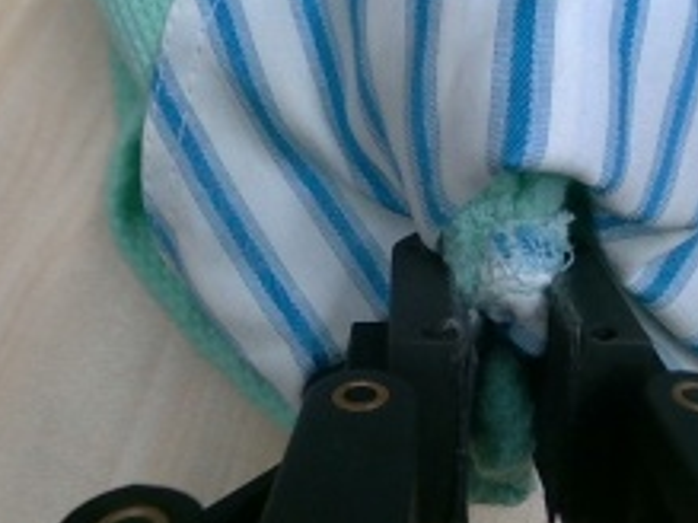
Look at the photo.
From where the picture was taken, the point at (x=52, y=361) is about 5.6 inches away.
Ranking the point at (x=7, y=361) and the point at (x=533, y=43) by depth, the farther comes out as the point at (x=7, y=361).
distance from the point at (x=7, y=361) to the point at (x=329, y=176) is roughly 3.2 inches
